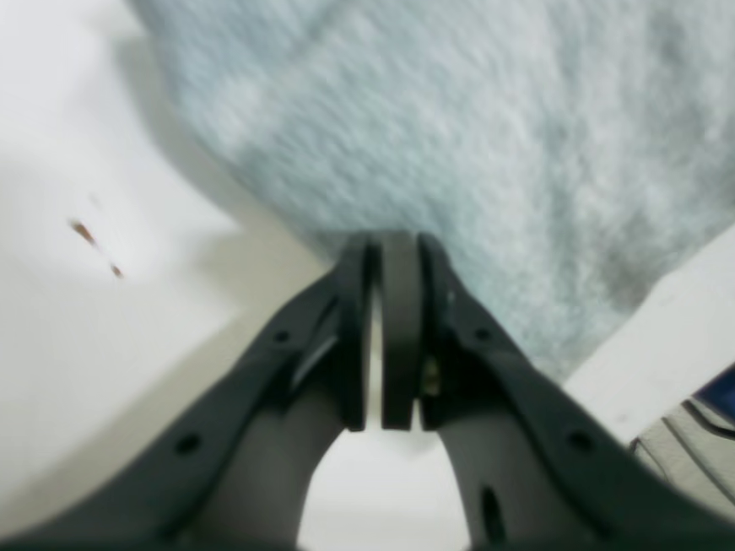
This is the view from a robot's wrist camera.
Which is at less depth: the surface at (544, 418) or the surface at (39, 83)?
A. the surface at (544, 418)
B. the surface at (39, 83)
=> A
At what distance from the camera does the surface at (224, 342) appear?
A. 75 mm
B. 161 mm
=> B
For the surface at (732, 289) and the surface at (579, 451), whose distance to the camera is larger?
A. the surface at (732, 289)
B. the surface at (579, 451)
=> A
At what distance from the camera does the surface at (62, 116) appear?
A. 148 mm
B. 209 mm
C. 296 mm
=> A
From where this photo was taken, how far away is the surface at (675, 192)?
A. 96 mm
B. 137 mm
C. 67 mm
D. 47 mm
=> B
